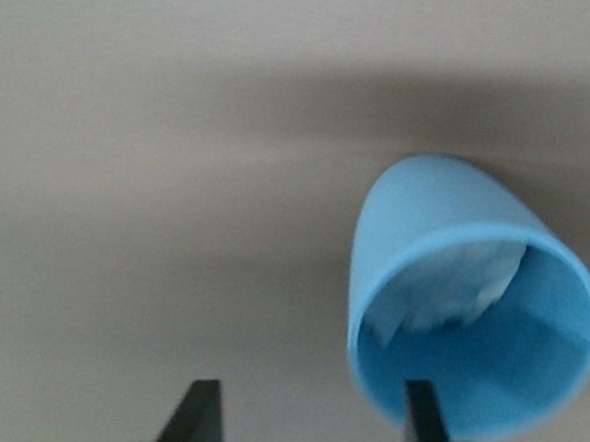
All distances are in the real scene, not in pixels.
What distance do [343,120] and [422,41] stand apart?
1.93 inches

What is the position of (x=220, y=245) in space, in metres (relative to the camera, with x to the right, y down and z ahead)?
(-0.036, 0.011, 0.299)

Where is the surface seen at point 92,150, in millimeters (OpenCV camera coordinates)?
(-93, -33, 286)

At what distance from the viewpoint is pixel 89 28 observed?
26.4cm

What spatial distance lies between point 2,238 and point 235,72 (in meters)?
0.145

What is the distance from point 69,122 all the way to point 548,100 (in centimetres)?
21.6

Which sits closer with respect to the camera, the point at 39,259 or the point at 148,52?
the point at 148,52

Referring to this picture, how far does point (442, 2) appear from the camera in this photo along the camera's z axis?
0.244 meters

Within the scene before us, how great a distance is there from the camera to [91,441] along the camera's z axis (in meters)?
0.354

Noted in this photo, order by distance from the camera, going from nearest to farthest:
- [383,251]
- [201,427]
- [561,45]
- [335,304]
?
[201,427], [383,251], [561,45], [335,304]

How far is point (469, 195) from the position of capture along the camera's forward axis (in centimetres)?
21.2

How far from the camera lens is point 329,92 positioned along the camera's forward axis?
26.4 cm

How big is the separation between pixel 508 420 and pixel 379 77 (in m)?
0.147

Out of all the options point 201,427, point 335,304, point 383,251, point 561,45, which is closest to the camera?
point 201,427

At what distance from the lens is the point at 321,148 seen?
0.901 feet

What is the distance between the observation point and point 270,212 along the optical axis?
11.40 inches

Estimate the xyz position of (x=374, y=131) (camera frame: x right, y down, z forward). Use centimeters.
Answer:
(3.6, -4.1, 26.9)

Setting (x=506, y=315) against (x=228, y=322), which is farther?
(x=228, y=322)

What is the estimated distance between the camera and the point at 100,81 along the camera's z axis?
273mm

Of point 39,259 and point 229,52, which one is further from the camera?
point 39,259

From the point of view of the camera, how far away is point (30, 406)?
0.349 metres

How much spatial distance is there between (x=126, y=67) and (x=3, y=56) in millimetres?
55

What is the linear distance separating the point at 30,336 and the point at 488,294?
234 mm
